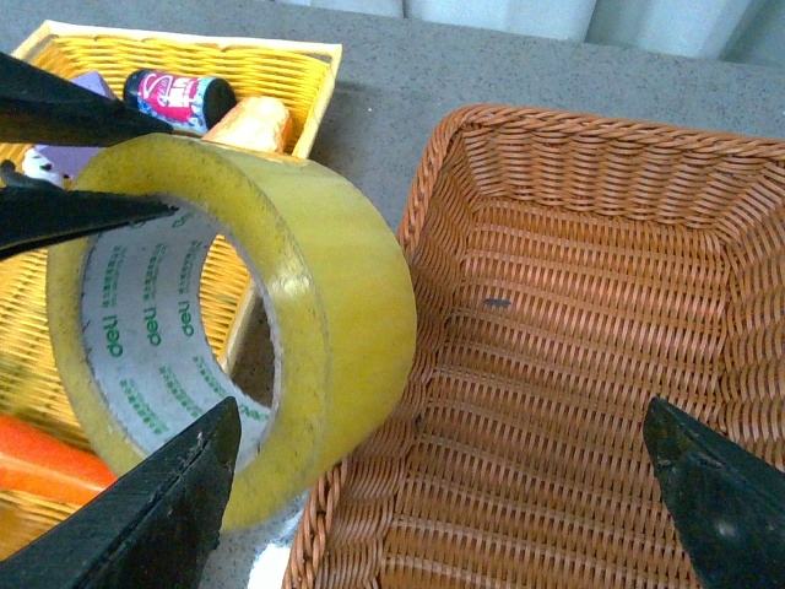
Relative to the gripper, how far over to the left or right is the basket at (595, 258)?
=> Right: 12.7 centimetres
What's the forward offset of the basket at (595, 258) from the fingertips along the tool axis?
=> About 22.1 centimetres
